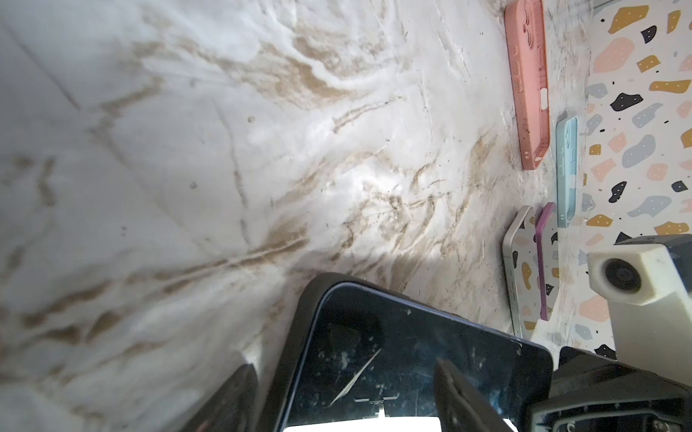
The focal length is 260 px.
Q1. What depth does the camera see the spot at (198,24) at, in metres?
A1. 0.083

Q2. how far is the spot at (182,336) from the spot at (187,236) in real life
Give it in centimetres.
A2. 2.9

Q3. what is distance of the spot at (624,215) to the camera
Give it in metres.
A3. 0.551

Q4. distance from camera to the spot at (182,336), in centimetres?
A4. 8.0

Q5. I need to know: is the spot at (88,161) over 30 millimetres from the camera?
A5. Yes.

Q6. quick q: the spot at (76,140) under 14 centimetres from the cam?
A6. Yes.

